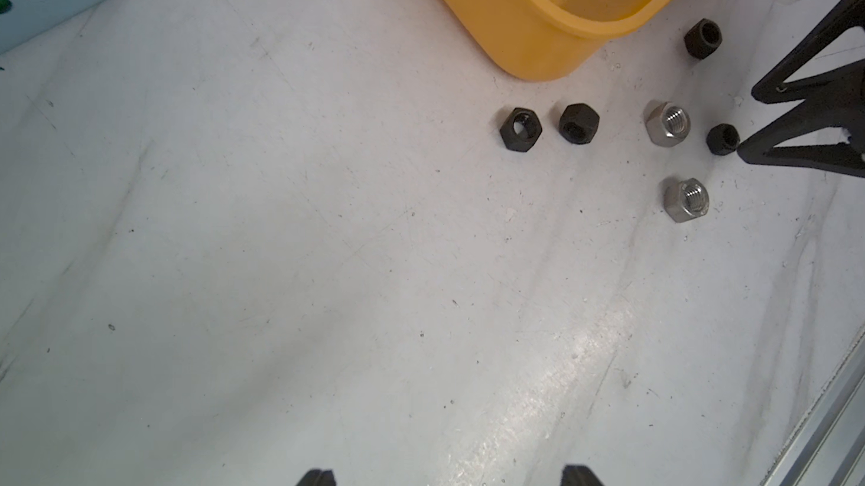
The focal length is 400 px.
In its own camera frame, must the tool tip rise or drop to point straight at the silver nut at <668, 121>?
Answer: up
What's the left-right separation from the fingertips to the yellow box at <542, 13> in millimeters?
Answer: right by 49
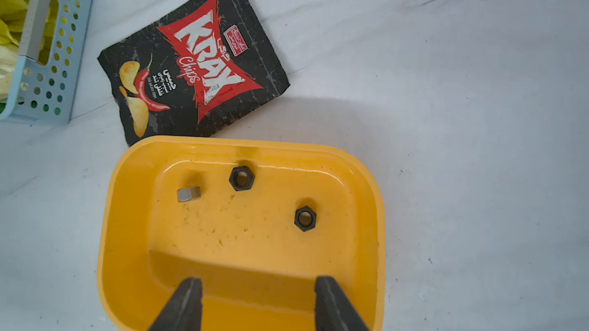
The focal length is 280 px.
What's the left-right separation from the fingertips to the black nut at <241, 177> in millimeters?
Answer: left by 20
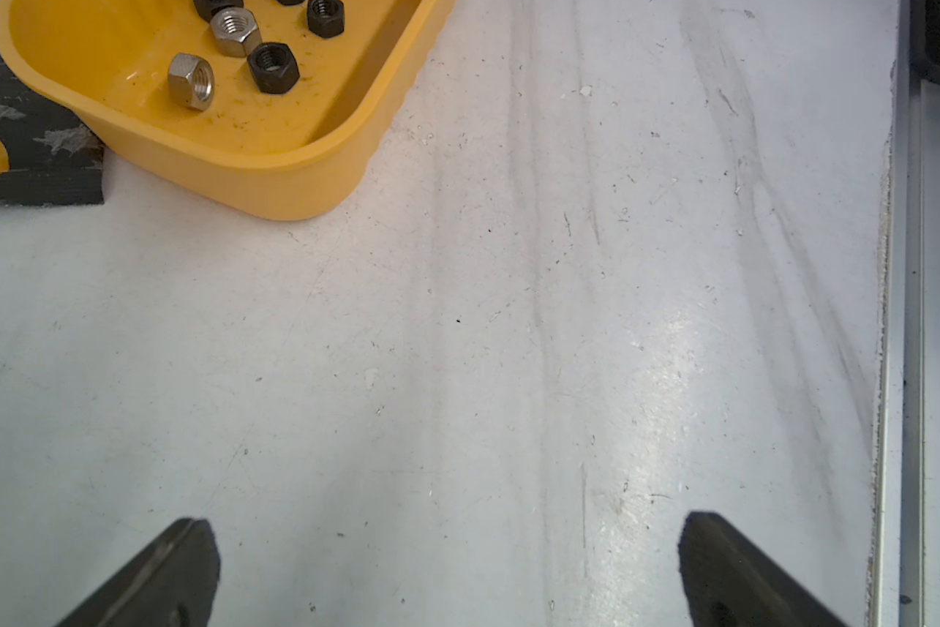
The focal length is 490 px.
What's the left-right separation from the fingertips to the silver nut at <231, 23> in millimeters?
Answer: left by 106
